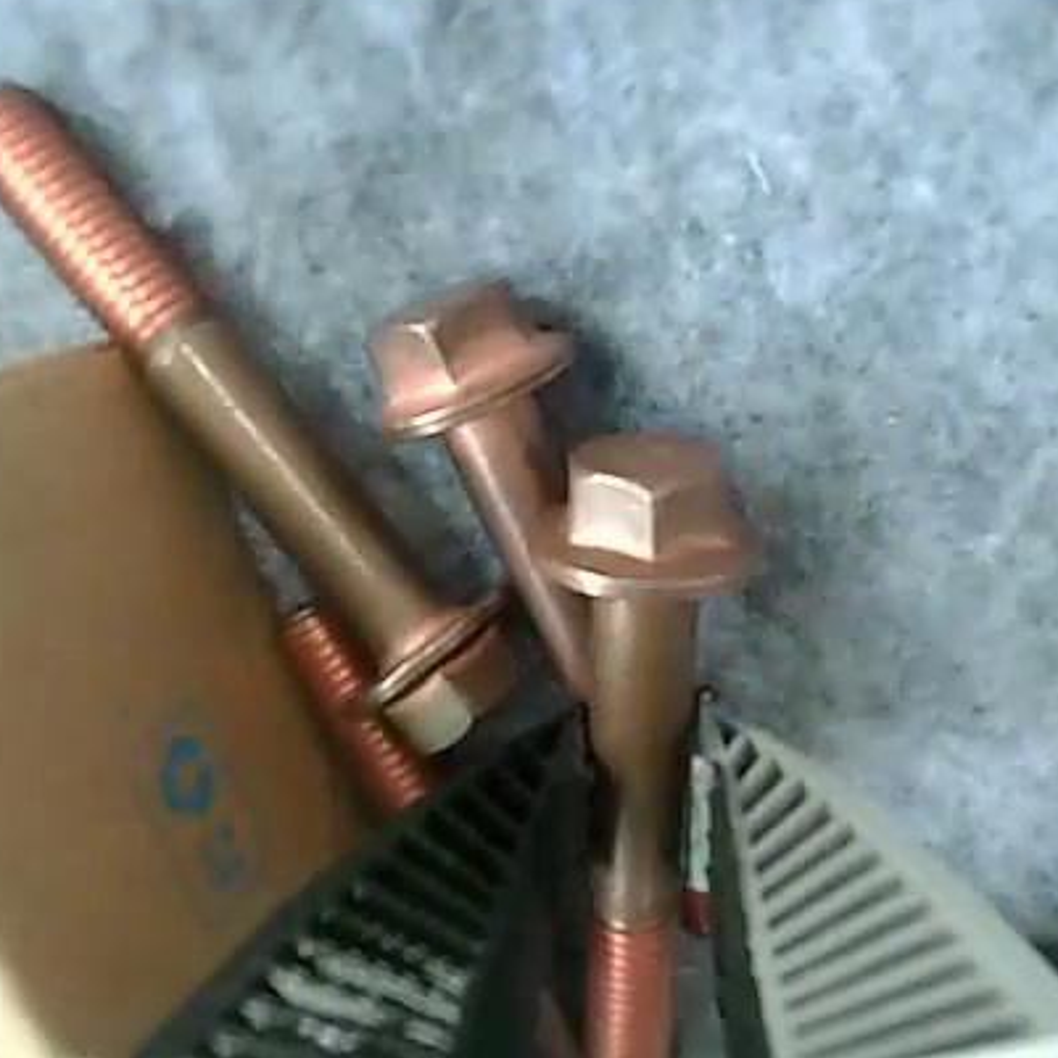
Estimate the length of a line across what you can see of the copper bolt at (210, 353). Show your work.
Physical size ≈ 7.4 cm
Edge pixels: (5, 84), (481, 709)
Size in the image = √((481 - 5)² + (709 - 84)²) = 786 px
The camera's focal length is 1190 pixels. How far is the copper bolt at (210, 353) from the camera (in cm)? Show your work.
Distance = focal length · physical size / size in the image = 1190 · 7.4 / 786 = 11.2 cm
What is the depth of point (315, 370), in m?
0.121
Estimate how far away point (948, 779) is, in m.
0.128
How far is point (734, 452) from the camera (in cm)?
11.8
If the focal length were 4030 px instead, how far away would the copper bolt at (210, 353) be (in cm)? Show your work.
Distance = focal length · physical size / size in the image = 4030 · 7.4 / 786 = 37.9 cm
